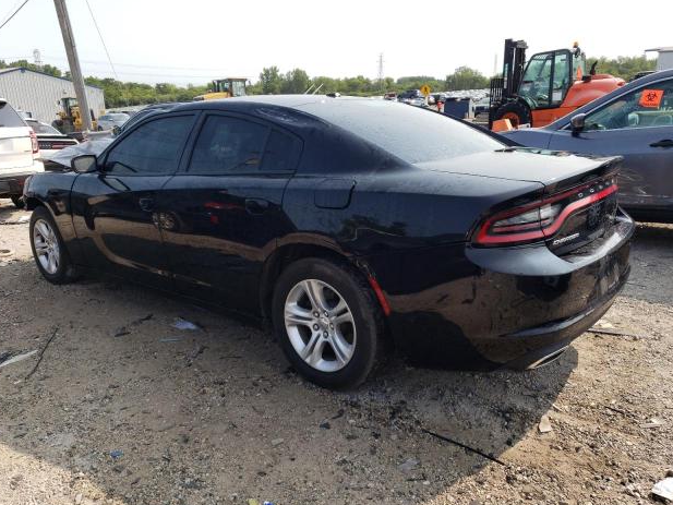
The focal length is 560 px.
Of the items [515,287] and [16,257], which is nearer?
[515,287]

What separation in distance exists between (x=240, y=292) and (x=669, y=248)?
4.67m

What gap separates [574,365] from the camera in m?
3.37

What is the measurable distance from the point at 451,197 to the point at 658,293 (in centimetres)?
289

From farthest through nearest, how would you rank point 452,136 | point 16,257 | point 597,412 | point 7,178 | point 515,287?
point 7,178
point 16,257
point 452,136
point 597,412
point 515,287

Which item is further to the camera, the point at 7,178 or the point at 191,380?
the point at 7,178

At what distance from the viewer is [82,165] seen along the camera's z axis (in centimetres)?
448

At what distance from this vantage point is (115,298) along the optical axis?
488 centimetres

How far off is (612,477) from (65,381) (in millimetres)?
3041

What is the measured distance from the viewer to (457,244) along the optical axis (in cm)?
249

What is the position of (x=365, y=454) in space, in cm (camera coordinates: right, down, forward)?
(14, 95, 264)

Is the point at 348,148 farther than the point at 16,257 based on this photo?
No

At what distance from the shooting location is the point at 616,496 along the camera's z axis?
7.57 ft

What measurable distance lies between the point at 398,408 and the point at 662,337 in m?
1.97

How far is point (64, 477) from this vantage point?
2555 millimetres

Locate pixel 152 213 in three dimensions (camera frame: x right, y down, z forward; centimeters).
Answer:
(-127, -27, 385)

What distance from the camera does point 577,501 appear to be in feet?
7.51

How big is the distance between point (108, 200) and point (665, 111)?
17.5ft

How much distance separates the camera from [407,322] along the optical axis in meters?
2.71

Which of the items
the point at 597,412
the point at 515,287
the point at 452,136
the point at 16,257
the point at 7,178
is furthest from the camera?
the point at 7,178

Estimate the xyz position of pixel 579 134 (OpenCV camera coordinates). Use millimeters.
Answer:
(2596, -1257, 6000)

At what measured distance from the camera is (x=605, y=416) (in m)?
2.85

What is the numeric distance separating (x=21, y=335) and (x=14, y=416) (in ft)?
4.15
